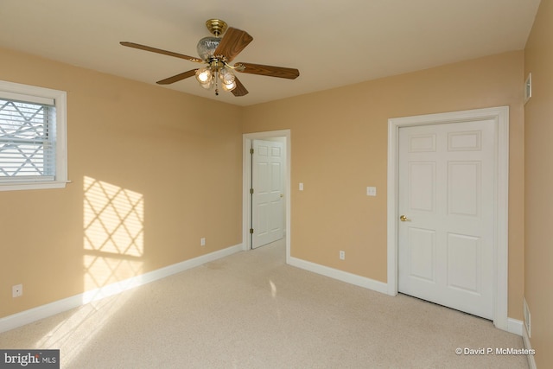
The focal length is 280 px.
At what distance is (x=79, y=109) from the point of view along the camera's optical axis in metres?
2.92

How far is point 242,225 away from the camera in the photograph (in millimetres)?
4898

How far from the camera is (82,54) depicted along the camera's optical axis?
2.61 m

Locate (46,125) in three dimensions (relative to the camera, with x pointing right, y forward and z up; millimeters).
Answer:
(-2293, 2785, 585)

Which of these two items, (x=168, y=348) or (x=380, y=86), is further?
(x=380, y=86)

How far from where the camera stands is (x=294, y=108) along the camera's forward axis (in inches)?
161

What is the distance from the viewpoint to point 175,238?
389 centimetres

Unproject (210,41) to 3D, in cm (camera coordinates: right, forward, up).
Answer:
(-44, 188, 96)

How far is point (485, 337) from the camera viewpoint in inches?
95.6

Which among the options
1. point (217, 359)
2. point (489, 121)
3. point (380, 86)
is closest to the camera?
point (217, 359)

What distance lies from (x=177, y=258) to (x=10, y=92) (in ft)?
8.32

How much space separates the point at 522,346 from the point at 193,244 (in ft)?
12.3

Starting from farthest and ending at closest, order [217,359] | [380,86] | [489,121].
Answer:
[380,86], [489,121], [217,359]

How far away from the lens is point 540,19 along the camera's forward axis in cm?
178

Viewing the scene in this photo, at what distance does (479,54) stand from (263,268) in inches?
138

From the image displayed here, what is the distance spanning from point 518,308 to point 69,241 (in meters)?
4.32

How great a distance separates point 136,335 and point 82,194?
1.58 m

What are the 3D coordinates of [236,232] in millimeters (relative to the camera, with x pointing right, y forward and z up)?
(-688, 4789, -828)

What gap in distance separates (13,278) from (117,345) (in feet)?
3.96

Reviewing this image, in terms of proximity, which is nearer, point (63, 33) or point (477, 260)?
point (63, 33)

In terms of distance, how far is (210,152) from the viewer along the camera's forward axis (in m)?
4.30

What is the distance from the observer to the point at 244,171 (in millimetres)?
4859
